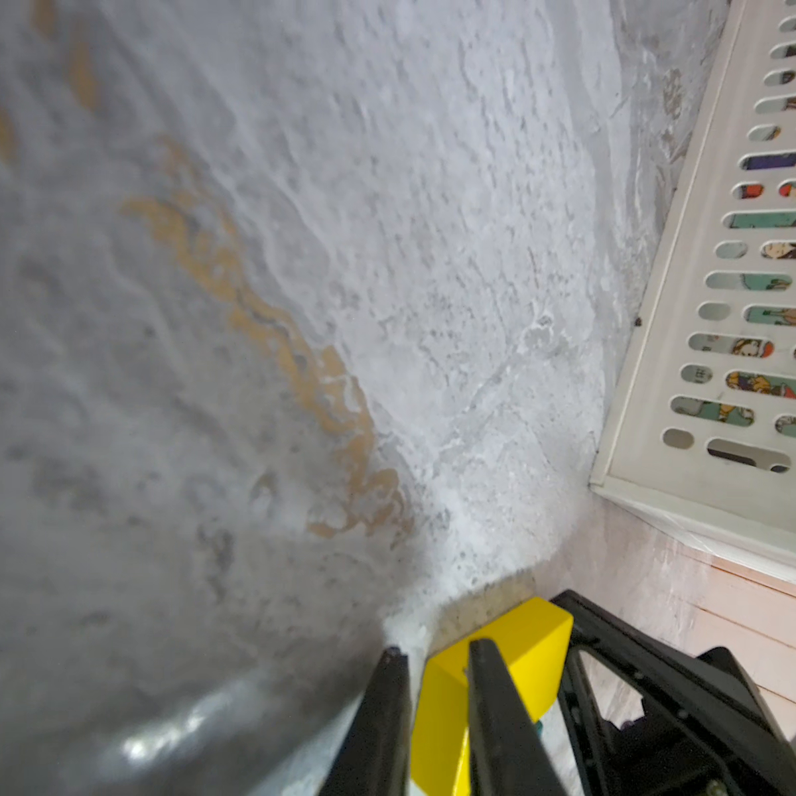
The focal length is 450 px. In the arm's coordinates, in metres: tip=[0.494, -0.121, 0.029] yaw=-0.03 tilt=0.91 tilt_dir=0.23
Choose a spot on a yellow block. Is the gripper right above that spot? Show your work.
Yellow block: pixel (528, 634)
Where the gripper would land: (401, 634)
Error right in the image ≈ 0.042 m
Error up in the image ≈ -0.023 m
Image right, in the arm's axes = (cos(yaw), sin(yaw)) = (cos(-0.03), sin(-0.03)) = (1.000, -0.030)
Image up, in the arm's axes = (-sin(yaw), cos(yaw)) = (0.030, 1.000)
Move = error right × image right + error up × image up = 0.042 × (1.000, -0.030) + (-0.023) × (0.030, 1.000) = (0.041, -0.024) m
New position = tip + move = (0.494, -0.121) + (0.041, -0.024) = (0.535, -0.145) m
Length of the move = √(0.041² + (-0.024)²) = 0.048 m
Lined up (within 0.02 m)? 0.048 ≥ 0.02, so no
